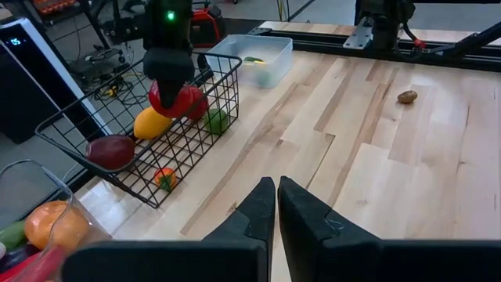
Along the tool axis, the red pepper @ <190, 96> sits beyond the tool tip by 0.38 meters.
